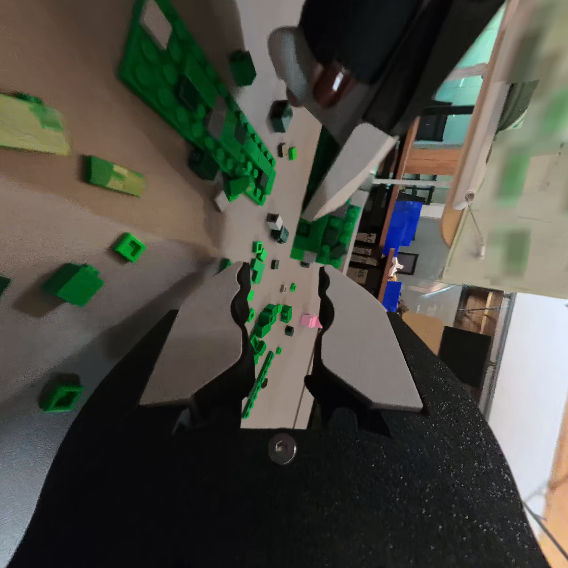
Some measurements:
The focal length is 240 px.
- Say the depth of the surface at <184, 151>.
- About 0.100 meters.
- Please compute the straight-line distance between the surface at <477, 316> and the surface at <220, 172>.
- About 4.276 meters.
- What distance separates the surface at <558, 508> from the camera?
- About 2.661 meters.
- So how far is the surface at <446, 107> from the surface at <184, 151>?
- About 2.109 meters.
